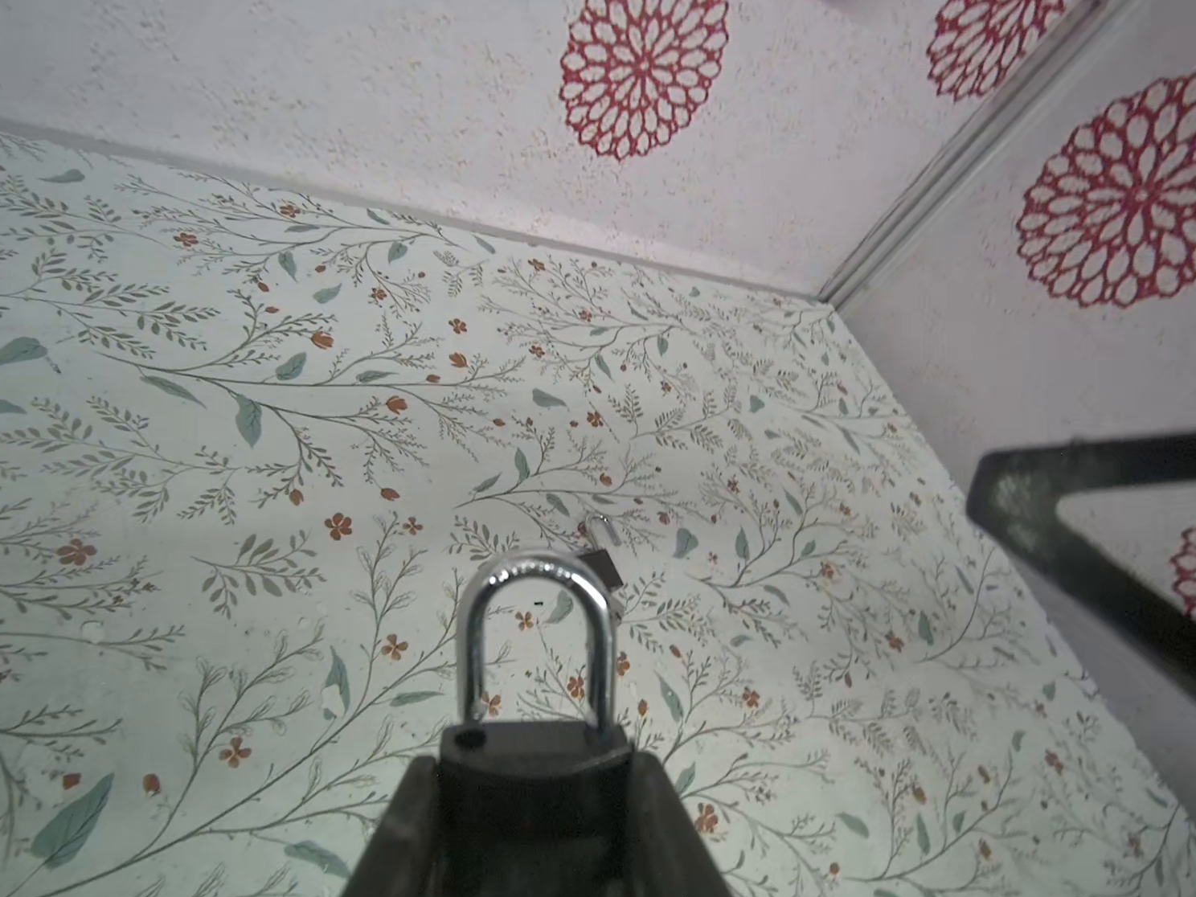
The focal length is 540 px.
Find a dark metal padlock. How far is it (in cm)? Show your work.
Location: (534, 778)
Endpoints: (445, 731), (629, 743)
Size in the image = √((629 - 445)² + (743 - 731)²) = 184 px
Physical size ≈ 3.1 cm
Distance from the camera = focal length × physical size / size in the image = 540 × 3.1 / 184 = 9.1 cm
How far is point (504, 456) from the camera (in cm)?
41.5
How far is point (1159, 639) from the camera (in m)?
0.109
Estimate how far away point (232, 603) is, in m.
0.291
